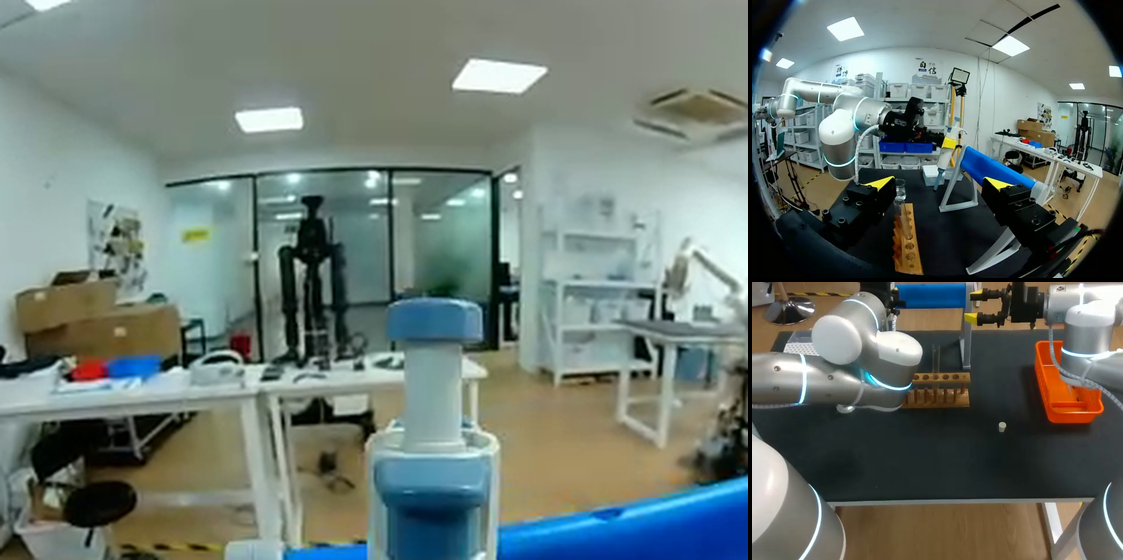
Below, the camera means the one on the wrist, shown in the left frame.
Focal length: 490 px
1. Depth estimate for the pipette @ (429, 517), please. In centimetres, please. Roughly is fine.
7 centimetres
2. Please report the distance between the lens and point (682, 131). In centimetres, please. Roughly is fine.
395 centimetres
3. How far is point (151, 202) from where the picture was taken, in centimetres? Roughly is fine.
519 centimetres
